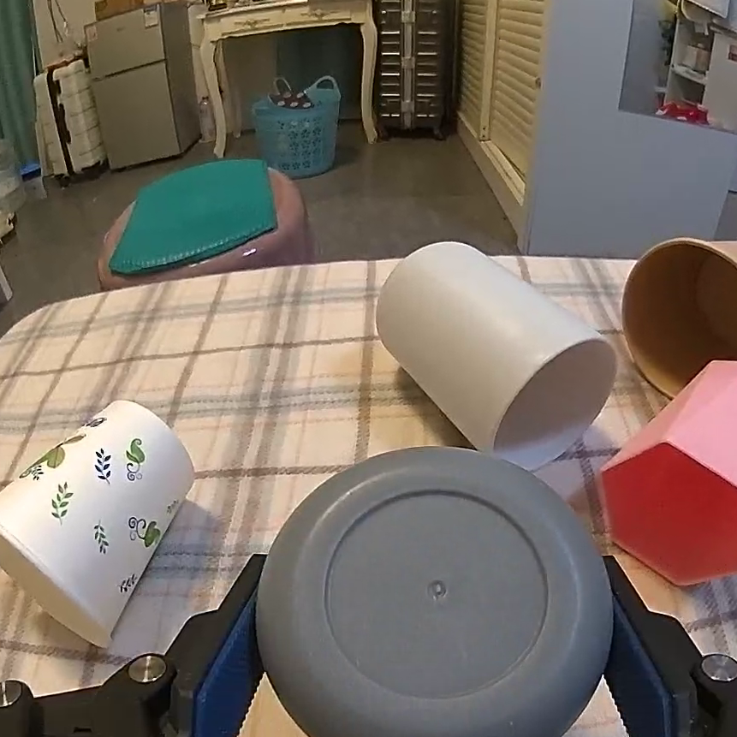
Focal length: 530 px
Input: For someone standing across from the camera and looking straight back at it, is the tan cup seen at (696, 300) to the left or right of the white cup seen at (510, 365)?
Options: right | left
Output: left
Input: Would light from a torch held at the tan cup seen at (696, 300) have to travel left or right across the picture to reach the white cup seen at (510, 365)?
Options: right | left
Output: left
